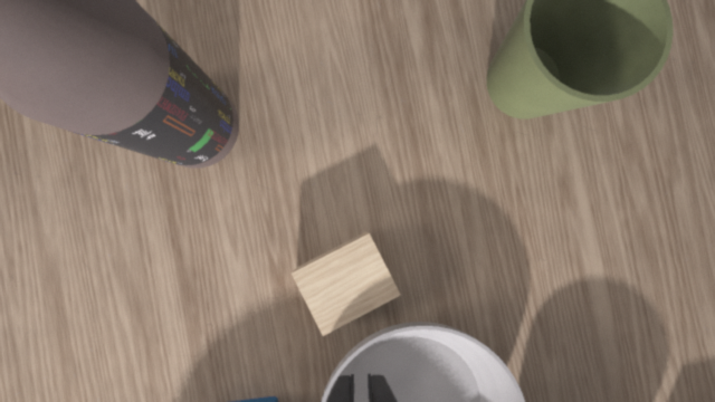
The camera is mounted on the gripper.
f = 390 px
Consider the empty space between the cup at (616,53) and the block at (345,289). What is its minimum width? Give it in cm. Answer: Around 12.0 centimetres
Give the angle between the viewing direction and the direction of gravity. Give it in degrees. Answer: Around 3°
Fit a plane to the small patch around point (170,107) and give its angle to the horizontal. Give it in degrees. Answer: Around 90°
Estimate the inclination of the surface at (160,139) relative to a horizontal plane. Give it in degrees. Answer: Around 90°
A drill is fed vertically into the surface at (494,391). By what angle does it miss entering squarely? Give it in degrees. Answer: Around 54°
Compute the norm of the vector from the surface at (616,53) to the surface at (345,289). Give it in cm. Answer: Around 20.8 centimetres
